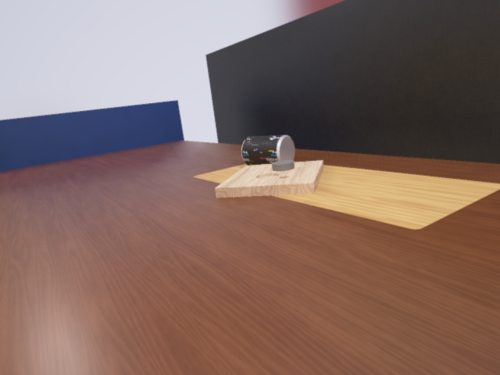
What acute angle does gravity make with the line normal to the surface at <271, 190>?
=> roughly 90°
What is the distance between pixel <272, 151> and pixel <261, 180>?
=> roughly 17 cm
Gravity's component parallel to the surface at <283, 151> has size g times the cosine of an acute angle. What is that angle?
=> roughly 0°
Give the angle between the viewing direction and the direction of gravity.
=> roughly 77°
